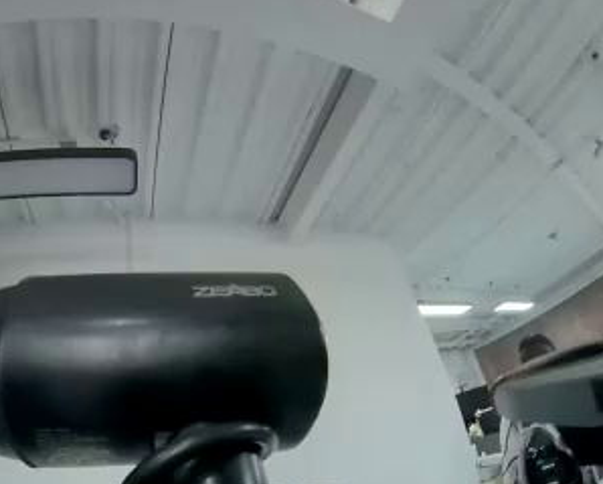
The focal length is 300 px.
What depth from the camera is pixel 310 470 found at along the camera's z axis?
1050 mm

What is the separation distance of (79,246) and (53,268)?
0.598ft

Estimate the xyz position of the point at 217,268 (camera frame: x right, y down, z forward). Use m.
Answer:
(-0.429, 0.125, 1.555)

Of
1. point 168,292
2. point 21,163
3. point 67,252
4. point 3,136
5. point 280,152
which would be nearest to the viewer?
point 168,292

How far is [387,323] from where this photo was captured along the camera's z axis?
1.861 meters

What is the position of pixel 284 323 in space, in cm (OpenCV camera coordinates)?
(-0.6, 2.8, 10.7)

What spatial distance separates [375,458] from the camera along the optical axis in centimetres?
121.9

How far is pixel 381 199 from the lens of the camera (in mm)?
2176

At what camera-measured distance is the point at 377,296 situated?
1978 millimetres

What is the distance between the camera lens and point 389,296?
2.033m

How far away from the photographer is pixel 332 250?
6.826 ft

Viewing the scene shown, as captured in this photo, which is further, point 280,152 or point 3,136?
point 280,152

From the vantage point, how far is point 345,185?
1.977 meters

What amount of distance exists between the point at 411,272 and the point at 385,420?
1.926m

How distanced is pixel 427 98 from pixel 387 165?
1.471 feet

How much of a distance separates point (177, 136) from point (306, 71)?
637 mm

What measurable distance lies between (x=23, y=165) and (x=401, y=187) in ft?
6.730

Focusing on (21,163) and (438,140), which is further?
(438,140)

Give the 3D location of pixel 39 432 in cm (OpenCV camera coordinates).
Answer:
(-8.9, 6.0, 6.5)

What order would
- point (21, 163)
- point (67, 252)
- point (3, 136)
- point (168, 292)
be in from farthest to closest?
point (67, 252) → point (3, 136) → point (21, 163) → point (168, 292)

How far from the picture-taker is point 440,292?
3.720 m

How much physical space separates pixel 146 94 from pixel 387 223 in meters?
1.801

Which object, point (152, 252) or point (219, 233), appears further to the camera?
point (219, 233)
